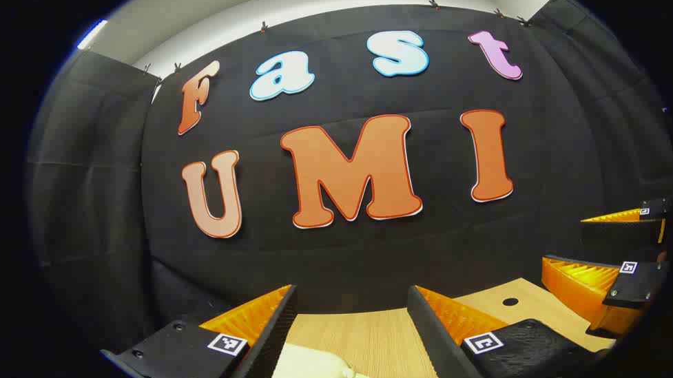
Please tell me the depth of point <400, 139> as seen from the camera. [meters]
approximately 0.585 m

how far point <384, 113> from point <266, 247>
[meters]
approximately 0.600 m

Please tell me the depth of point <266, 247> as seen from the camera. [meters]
approximately 0.677 m

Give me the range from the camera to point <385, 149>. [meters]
approximately 0.591 m

